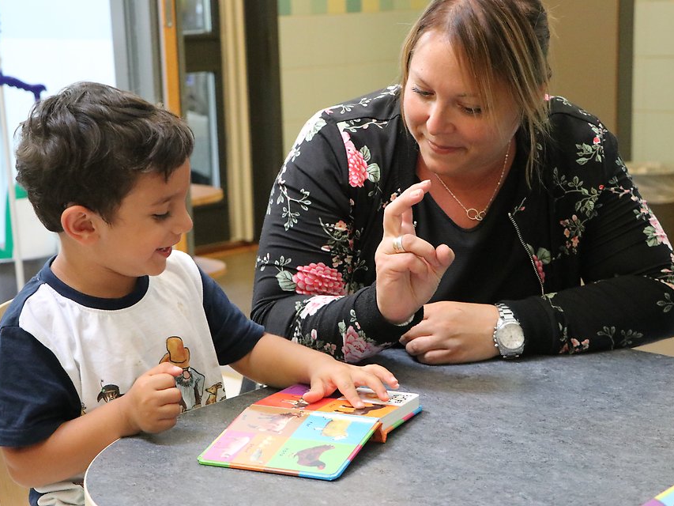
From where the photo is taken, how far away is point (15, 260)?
3140mm

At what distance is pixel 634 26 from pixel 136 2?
1749mm

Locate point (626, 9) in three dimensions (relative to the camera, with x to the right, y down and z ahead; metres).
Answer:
(0.97, -0.82, 3.05)

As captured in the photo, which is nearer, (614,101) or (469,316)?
(469,316)

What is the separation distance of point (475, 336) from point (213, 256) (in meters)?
2.96

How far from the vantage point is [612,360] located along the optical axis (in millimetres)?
1326

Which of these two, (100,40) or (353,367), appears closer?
(353,367)

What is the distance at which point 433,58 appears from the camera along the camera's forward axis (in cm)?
137

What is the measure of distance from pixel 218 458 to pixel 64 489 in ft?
0.93

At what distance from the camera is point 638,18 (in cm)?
325

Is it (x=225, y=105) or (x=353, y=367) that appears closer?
(x=353, y=367)

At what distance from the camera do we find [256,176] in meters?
4.24

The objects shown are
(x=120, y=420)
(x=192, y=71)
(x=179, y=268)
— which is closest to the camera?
(x=120, y=420)

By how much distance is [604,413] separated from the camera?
113 centimetres

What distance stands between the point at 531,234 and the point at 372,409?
554 millimetres

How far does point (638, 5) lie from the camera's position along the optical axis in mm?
3221

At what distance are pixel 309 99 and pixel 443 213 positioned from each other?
6.70ft

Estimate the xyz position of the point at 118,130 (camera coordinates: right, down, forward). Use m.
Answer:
(-0.28, -0.16, 1.15)

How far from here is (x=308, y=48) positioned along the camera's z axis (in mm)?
3352

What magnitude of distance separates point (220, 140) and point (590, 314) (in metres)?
3.17

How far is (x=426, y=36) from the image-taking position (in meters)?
1.40

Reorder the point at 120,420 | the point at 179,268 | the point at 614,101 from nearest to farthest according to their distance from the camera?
the point at 120,420
the point at 179,268
the point at 614,101

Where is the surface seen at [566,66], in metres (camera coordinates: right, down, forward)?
(0.70, -0.57, 2.77)
